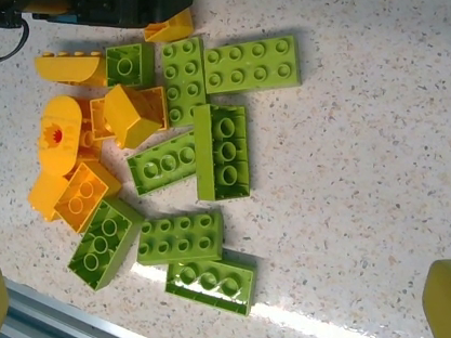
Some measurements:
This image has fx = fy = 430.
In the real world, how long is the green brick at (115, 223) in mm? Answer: 69 mm
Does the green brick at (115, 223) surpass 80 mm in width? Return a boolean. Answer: false
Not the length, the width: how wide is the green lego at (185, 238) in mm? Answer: 31 mm
